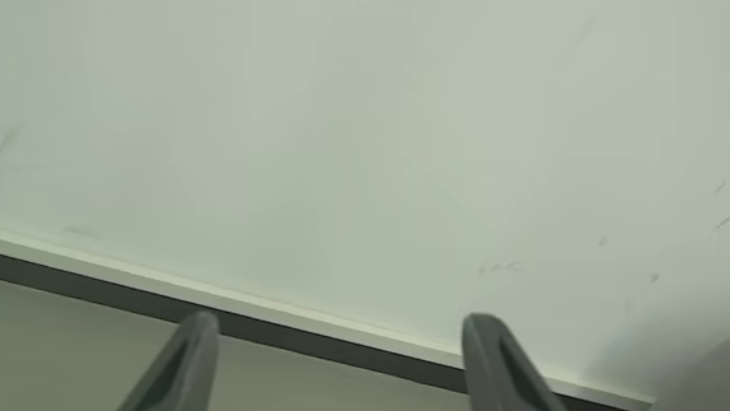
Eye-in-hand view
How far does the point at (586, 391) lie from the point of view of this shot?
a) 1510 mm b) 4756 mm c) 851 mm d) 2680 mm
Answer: c
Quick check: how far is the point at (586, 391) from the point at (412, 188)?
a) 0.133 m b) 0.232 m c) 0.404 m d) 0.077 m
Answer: c
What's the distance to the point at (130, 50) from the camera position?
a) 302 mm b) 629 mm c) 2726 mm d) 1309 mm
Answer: b
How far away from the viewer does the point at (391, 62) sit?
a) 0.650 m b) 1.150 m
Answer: a
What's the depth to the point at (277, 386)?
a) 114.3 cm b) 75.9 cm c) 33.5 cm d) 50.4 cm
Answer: b
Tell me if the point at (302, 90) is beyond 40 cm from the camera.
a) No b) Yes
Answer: b
